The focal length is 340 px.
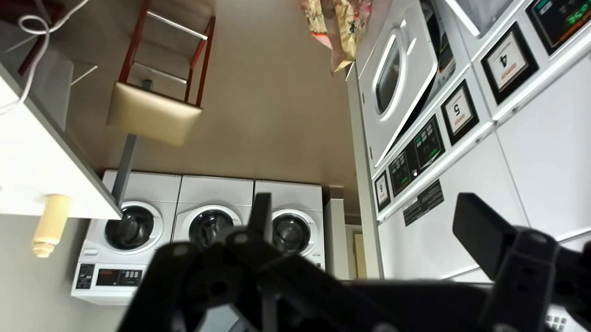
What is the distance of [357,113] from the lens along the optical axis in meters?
1.755

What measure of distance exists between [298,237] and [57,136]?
2.744m

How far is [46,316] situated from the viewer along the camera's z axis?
293.8cm

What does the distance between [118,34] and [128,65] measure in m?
0.536

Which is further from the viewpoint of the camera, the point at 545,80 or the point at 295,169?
the point at 295,169

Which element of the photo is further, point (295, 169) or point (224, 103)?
point (295, 169)

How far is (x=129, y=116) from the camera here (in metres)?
1.613

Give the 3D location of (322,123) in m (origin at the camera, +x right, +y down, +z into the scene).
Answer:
(0.199, -0.365, 2.843)

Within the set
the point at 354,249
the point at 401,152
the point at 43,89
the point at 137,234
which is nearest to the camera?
the point at 401,152

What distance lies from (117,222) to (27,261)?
0.852 metres

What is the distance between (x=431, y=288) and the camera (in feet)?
0.312

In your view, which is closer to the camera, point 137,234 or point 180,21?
point 180,21

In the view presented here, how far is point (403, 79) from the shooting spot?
111.8 cm

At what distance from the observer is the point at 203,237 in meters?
3.557

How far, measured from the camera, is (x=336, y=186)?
12.936 ft

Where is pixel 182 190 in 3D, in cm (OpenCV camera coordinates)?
(-129.1, 26.2, 376.8)

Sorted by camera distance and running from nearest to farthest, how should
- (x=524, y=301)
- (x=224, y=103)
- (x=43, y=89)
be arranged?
(x=524, y=301)
(x=43, y=89)
(x=224, y=103)

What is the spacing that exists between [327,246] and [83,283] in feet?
7.880

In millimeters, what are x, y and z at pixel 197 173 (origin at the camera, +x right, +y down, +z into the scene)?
(-1109, 72, 3743)

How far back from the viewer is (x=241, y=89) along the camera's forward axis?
8.164 ft

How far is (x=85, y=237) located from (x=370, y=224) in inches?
126.17

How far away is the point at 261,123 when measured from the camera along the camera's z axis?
2.869m

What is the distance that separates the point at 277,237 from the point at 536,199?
3.202 metres
